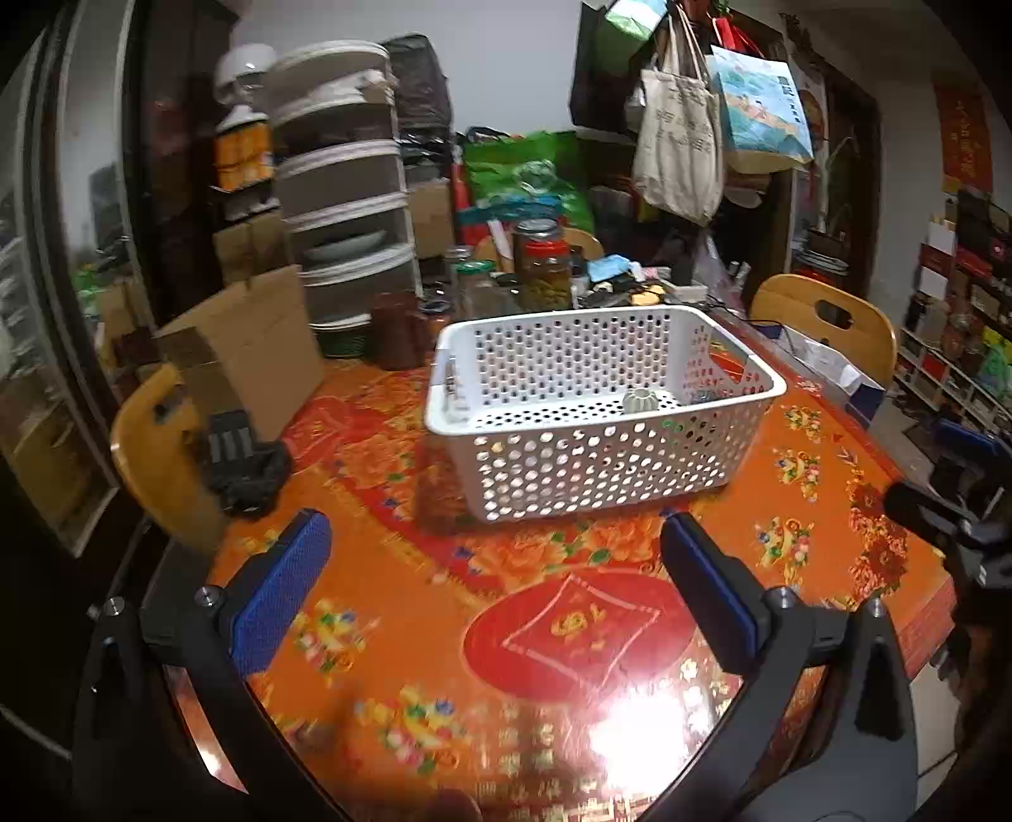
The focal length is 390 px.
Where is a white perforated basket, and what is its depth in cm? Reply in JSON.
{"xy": [601, 468], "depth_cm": 29.2}
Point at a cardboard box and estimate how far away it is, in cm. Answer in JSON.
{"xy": [252, 353], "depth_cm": 43.1}
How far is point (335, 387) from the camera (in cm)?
59.8
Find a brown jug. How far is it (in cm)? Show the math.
Position in the image: (396, 332)
Edge pixels: (400, 292), (400, 369)
Span in the image = 369 - 292 = 77 px
Actual span ~ 12.6 cm
Depth = focal length * actual span / span in the image = 390 * 12.6 / 77 = 63.8 cm
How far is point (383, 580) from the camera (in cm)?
30.3
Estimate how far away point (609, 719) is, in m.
0.19
